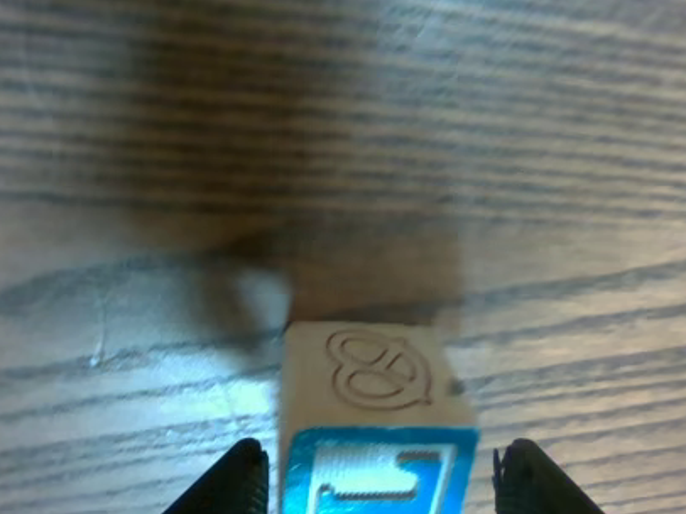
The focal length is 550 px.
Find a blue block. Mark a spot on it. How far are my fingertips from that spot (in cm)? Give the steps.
Where the fingertips would meet: at (373, 469), depth ≈ 9.5 cm
Blue block: at (374, 479), depth ≈ 8.5 cm
Forward = object depth − fingertip depth = 8.5 − 9.5 = -1.0 cm
Right of the fingertips ≈ 0.0 cm
Down from the fingertips ≈ -0.2 cm
Distance = √(forward² + right² + down²) = √((-1.0)² + 0.0² + (-0.2)²) = 1.0 cm
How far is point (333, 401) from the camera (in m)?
0.086
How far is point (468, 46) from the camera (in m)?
0.088
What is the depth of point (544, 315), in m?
0.114
